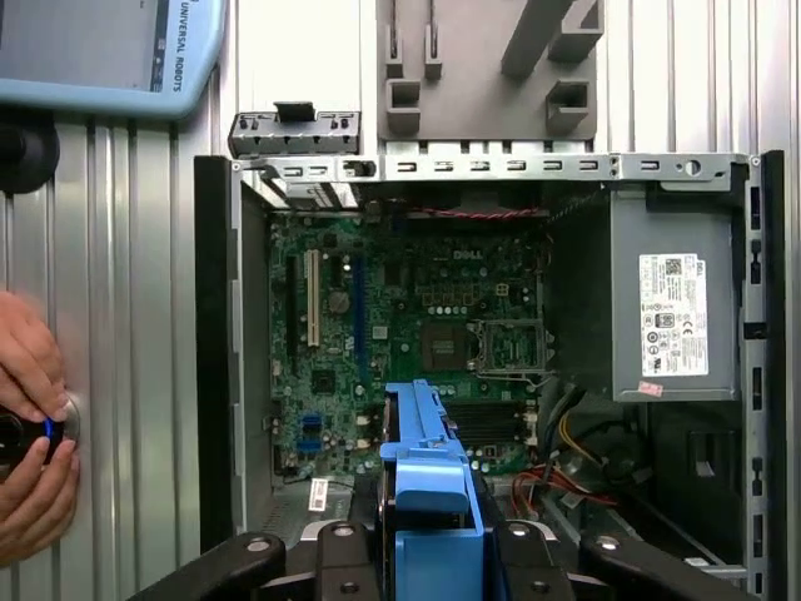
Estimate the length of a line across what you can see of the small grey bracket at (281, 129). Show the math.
Actual size ≈ 8.8 cm
Edges: (230, 132), (359, 126)
Apparent size = √((359 - 230)² + (132 - 126)²) = 129 px
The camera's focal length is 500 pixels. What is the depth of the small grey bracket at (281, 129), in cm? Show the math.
Distance = focal length · actual size / apparent size = 500 · 8.8 / 129 = 34.1 cm
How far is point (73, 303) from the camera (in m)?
0.471
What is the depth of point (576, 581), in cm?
10.2
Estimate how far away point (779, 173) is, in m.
0.299
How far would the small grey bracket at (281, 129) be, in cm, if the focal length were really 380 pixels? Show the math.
Distance = focal length · actual size / apparent size = 380 · 8.8 / 129 = 25.9 cm
